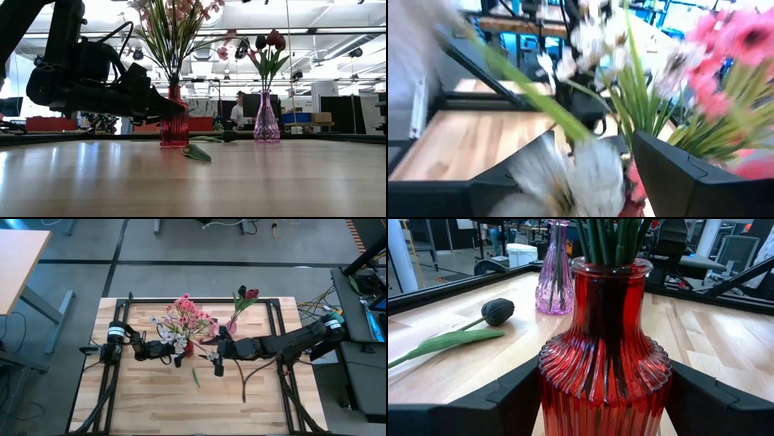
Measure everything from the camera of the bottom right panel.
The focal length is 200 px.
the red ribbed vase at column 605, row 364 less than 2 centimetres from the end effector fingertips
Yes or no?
No
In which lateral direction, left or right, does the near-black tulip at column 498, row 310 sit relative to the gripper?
Left
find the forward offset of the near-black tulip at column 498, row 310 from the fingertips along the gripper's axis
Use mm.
160 millimetres
